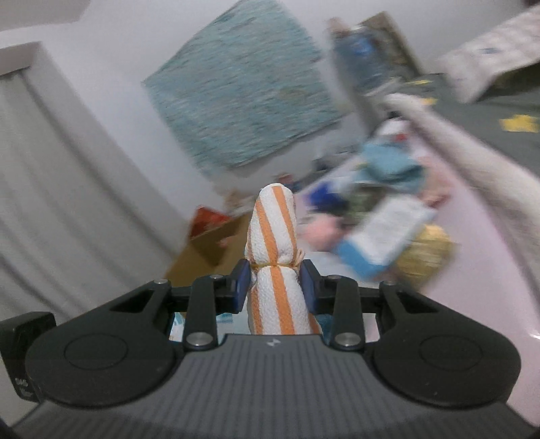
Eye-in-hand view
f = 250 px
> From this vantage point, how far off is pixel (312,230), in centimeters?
42.4 cm.
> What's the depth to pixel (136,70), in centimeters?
170.1 cm.
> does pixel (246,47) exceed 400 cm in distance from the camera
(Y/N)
N.
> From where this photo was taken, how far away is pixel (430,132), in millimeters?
409 mm.
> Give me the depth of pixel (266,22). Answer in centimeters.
152.2 cm.
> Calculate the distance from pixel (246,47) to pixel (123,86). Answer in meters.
1.161 m.
